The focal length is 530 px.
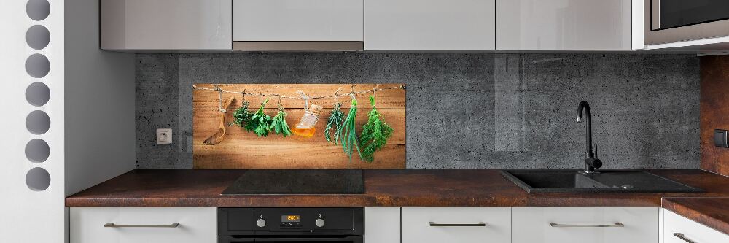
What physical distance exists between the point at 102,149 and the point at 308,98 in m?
0.88

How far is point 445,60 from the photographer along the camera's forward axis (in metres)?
2.42

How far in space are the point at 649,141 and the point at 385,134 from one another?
1.22 meters

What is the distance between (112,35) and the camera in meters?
2.06

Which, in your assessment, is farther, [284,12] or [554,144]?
[554,144]

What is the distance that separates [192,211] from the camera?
1811mm

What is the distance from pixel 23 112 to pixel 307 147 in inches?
43.8

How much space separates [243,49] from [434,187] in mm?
917

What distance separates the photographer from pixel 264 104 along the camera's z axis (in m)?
2.43

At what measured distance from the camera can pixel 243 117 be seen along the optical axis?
2.39 metres

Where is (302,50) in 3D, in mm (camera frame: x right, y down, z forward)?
(-243, -279, 2076)

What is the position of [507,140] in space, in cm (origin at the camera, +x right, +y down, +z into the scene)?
(67, 9, 244)

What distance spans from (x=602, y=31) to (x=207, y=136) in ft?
5.77

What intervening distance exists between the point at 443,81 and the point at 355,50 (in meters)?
0.53

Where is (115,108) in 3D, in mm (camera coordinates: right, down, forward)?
(-1057, -56, 2230)

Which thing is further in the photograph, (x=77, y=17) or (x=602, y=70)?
(x=602, y=70)

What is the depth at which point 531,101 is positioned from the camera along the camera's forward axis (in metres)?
2.43

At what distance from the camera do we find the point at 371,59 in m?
2.42

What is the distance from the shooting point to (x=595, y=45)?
81.8 inches

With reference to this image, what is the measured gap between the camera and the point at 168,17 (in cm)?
207
